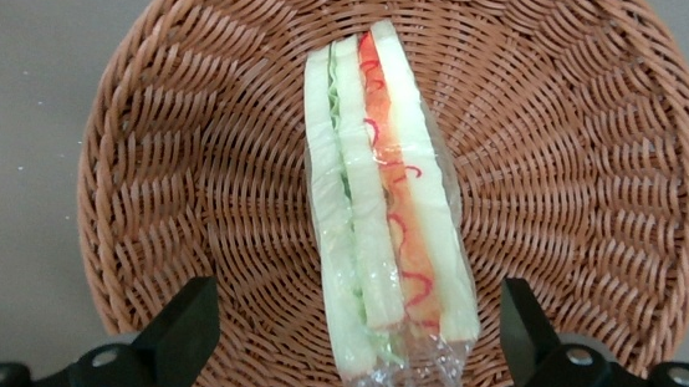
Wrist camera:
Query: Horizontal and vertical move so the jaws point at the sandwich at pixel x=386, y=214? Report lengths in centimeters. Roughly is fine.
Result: 1 to the right, 2 up
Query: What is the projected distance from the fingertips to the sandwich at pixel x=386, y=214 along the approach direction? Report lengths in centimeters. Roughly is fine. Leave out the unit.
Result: 1
